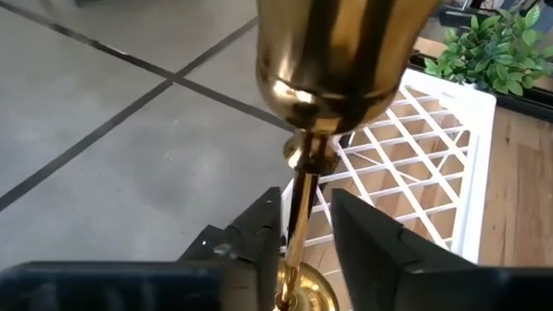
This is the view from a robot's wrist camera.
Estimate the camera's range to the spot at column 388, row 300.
64mm.
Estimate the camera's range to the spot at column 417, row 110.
313mm.
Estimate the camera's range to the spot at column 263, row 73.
73mm.
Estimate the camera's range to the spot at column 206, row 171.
1519mm.
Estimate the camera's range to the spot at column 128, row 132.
1681mm.
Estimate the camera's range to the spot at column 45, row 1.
2672mm.
